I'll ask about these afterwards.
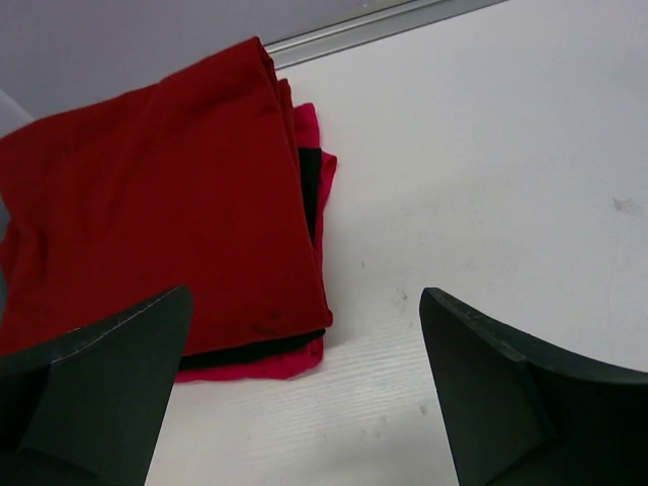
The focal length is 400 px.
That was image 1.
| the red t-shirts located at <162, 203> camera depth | 30 cm. |
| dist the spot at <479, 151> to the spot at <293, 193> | 19 cm. |
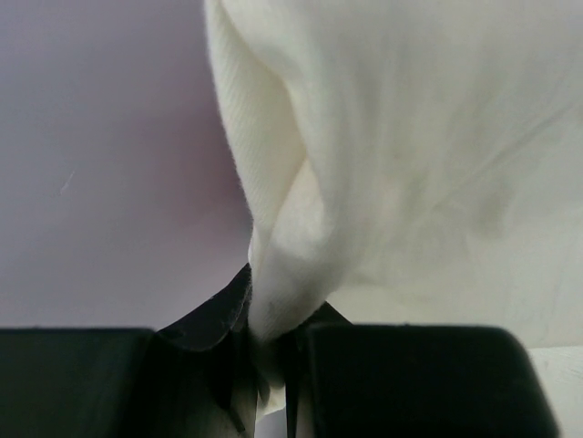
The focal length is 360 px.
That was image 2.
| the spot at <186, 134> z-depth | 32 cm. |
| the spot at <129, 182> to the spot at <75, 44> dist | 10 cm. |
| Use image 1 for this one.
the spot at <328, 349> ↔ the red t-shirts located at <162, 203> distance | 17 cm. |
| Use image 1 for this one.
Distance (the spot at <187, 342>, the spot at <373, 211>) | 19 cm. |
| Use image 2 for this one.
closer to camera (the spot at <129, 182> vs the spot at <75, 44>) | The spot at <75, 44>. |
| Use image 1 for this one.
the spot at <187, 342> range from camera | 26 cm. |
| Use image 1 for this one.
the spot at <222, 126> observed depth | 31 cm. |
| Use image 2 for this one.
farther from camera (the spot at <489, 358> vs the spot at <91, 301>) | The spot at <91, 301>. |
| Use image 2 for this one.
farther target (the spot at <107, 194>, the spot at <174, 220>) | The spot at <174, 220>. |
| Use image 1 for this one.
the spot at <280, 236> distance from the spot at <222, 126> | 11 cm. |
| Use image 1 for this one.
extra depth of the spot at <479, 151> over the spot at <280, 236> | 9 cm. |
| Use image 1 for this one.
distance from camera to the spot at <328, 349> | 32 cm. |
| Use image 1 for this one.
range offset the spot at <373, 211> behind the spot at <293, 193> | 7 cm. |
